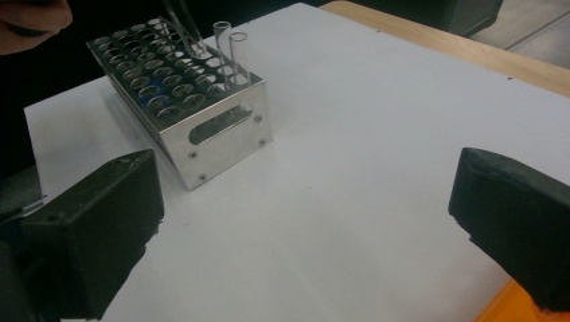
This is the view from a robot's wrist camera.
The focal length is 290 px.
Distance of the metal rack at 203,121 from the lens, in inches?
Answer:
It's roughly 9.5 in from the lens.
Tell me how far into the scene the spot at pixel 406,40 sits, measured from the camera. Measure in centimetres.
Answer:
That's 47.1 cm.
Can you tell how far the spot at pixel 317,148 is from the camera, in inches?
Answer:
Around 11.8 in.
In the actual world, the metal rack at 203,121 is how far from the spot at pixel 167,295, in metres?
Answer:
They're about 0.136 m apart.
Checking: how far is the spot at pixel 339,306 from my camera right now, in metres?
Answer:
That's 0.195 m.
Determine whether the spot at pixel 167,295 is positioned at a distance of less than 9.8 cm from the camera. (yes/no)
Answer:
no
